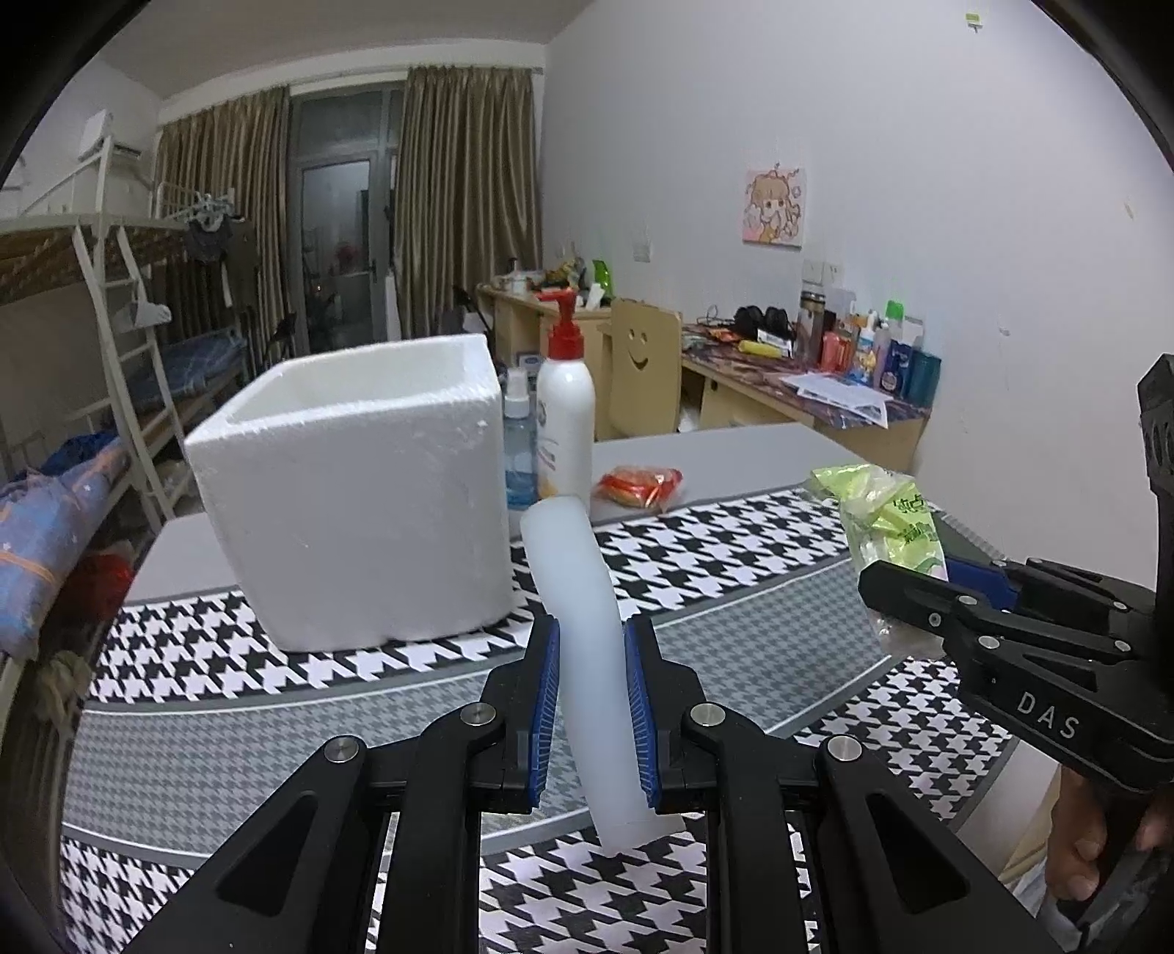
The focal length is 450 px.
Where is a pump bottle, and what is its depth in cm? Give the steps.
Location: (563, 425)
Endpoints: (536, 396), (595, 396)
Apparent span = 595 − 536 = 59 px
Physical span ≈ 4.6 cm
Depth = focal length × physical span / apparent span = 450 × 4.6 / 59 = 35.1 cm
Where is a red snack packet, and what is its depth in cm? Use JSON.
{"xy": [638, 486], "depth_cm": 42.4}
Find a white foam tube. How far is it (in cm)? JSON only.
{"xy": [587, 639], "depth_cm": 12.1}
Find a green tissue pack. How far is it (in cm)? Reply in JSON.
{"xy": [891, 521], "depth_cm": 15.0}
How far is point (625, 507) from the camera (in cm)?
43.0
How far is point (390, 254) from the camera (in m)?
2.973
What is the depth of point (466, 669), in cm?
26.1
